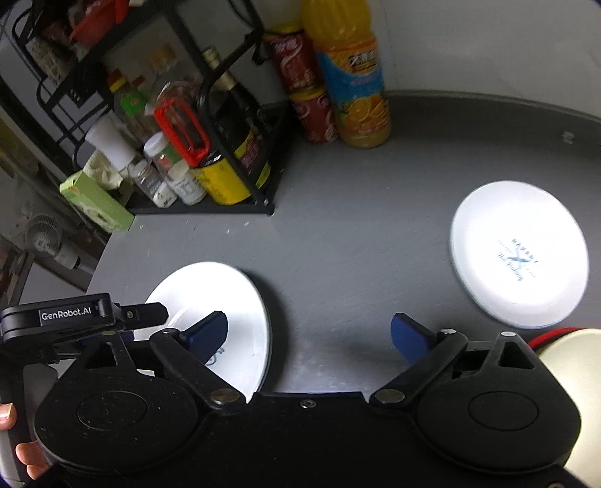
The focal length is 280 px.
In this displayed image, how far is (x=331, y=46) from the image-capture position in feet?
0.85

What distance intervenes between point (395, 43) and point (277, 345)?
0.42 m

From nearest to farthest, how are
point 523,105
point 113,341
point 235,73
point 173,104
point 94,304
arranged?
point 113,341, point 94,304, point 173,104, point 523,105, point 235,73

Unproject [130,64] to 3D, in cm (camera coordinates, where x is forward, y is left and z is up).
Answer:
(37.5, 34.6, 35.6)

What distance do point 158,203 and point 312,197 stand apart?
28.2cm

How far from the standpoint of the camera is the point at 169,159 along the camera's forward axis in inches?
14.65

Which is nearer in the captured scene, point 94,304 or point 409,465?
point 409,465

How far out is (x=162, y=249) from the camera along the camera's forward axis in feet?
1.40

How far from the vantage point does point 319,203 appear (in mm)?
371

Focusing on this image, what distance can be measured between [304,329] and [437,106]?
1.233 ft

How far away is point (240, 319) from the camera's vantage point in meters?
0.30

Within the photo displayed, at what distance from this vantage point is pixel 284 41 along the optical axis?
0.29m

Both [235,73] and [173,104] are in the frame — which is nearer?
[173,104]

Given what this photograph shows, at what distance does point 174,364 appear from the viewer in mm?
66

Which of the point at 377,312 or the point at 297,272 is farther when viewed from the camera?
the point at 297,272

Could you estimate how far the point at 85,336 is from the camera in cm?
13.2

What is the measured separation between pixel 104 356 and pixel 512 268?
33.5 cm

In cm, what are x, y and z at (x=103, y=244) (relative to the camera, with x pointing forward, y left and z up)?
(113.8, 102.8, 1.5)

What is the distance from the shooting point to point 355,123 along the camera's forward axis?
0.35m

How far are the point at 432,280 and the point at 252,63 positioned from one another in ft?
1.36

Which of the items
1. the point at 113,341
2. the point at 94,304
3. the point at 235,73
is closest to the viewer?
the point at 113,341

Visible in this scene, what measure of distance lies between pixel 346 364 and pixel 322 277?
101 millimetres

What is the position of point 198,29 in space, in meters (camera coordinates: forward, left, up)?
(0.321, 0.174, 0.347)
